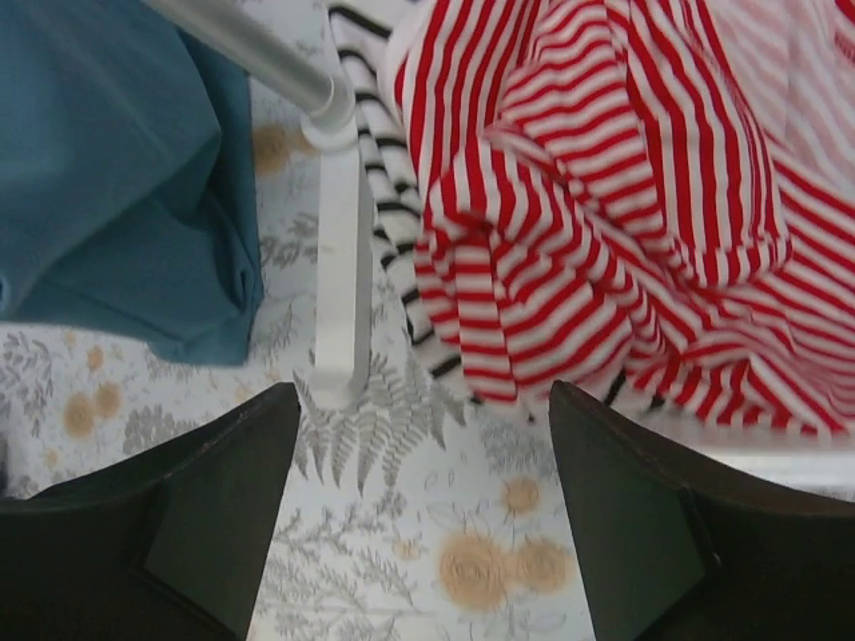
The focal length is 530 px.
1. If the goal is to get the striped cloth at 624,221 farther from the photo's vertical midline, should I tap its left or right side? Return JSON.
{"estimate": "left"}
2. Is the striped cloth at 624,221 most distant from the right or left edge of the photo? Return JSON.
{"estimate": "left"}
